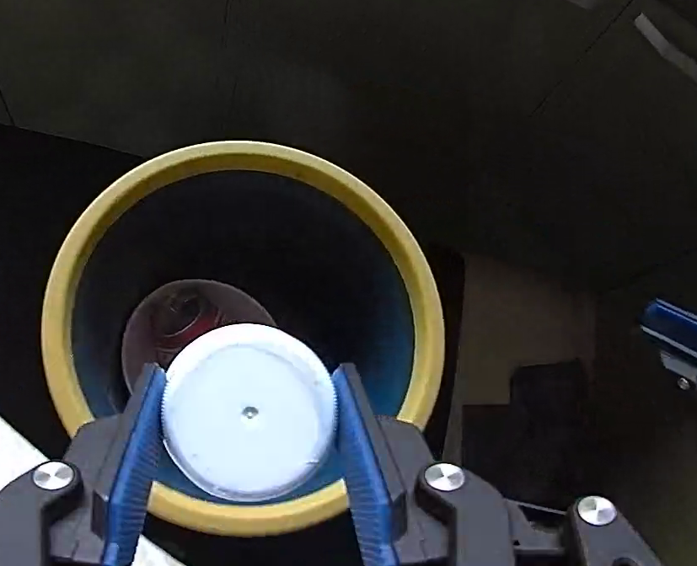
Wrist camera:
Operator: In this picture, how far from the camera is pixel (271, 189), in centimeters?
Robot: roughly 33.3 cm
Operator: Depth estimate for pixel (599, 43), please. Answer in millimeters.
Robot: roughly 489 mm
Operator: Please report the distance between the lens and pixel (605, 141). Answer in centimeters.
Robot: roughly 64.3 cm
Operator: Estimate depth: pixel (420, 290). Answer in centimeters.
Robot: roughly 31.8 cm
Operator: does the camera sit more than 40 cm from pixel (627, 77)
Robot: yes
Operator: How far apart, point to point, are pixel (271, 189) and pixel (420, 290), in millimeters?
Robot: roughly 116 mm
